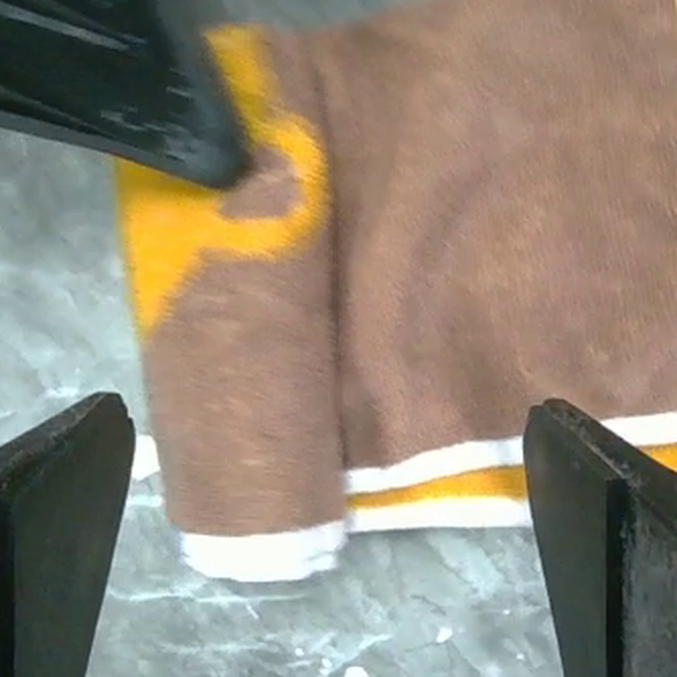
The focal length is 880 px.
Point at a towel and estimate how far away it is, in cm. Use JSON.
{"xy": [485, 246], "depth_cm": 21.2}
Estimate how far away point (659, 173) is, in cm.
19.8
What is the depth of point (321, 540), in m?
0.216
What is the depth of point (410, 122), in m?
0.217
